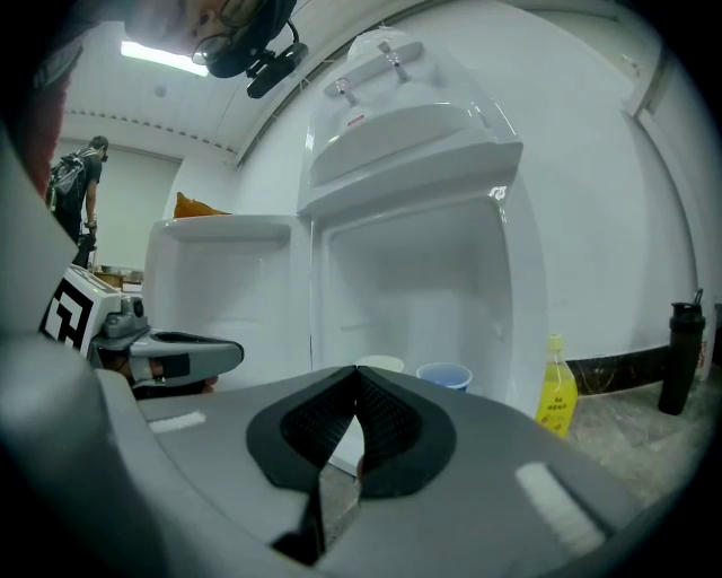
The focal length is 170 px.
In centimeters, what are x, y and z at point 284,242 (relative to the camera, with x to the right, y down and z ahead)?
(-11.7, -6.6, 26.1)

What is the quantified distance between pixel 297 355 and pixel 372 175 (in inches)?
9.71

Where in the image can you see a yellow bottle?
(554,401)

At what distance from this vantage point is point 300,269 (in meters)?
0.240

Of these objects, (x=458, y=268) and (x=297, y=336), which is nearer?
(x=297, y=336)

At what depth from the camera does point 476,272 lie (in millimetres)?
259

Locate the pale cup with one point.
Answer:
(381, 365)

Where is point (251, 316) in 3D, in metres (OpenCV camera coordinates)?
(-0.166, 0.053, 0.241)

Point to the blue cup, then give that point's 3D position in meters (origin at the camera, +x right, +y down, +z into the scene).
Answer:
(443, 376), at (0.121, 0.130, 0.205)

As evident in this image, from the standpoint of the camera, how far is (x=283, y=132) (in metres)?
1.441

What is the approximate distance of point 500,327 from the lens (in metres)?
0.149

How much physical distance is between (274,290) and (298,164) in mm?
1217

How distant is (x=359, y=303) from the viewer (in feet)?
0.981

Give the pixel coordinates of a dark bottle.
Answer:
(677, 355)

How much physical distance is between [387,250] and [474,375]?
275 millimetres

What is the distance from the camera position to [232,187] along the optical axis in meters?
2.550

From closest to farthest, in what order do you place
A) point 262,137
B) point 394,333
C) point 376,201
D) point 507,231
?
point 507,231 < point 376,201 < point 394,333 < point 262,137

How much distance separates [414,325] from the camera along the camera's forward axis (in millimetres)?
316

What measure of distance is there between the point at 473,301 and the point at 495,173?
0.204 metres

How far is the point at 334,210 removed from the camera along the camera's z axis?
9.19 inches

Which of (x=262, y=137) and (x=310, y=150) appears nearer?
(x=310, y=150)
